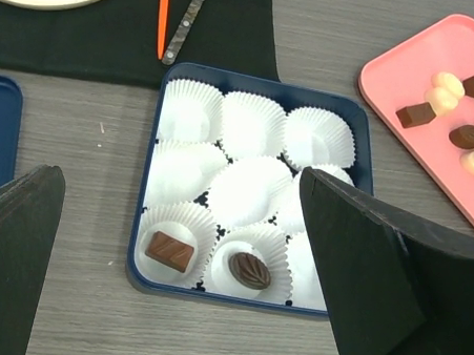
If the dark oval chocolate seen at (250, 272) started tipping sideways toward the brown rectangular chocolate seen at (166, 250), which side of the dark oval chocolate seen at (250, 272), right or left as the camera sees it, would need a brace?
Left.
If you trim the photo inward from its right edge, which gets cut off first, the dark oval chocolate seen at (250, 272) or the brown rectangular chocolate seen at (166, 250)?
The dark oval chocolate.
